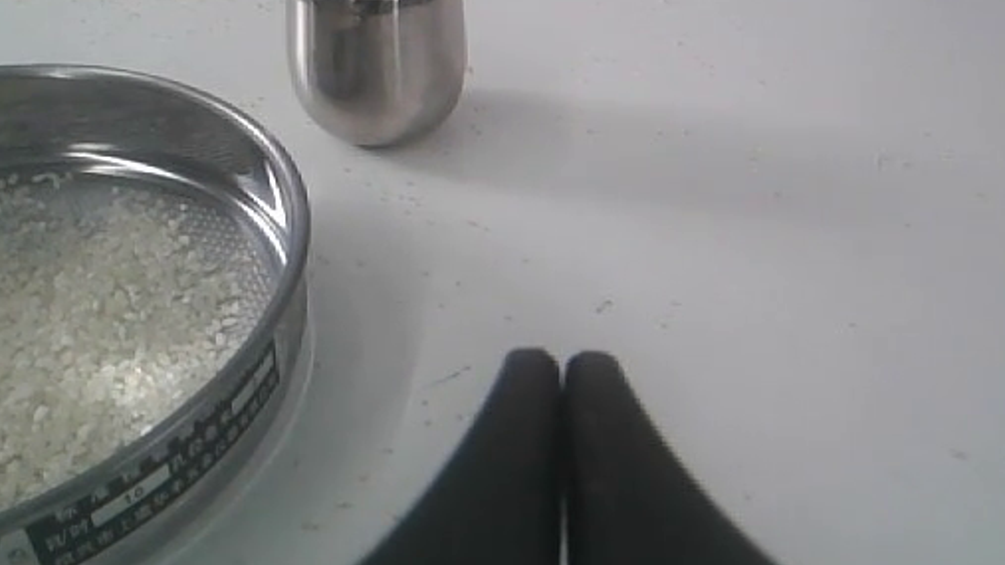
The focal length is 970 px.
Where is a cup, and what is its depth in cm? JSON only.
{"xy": [377, 30], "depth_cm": 36.6}
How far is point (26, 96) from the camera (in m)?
0.362
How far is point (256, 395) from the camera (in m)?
0.271
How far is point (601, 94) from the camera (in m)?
0.457
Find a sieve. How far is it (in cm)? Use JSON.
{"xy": [115, 129], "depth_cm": 37.3}
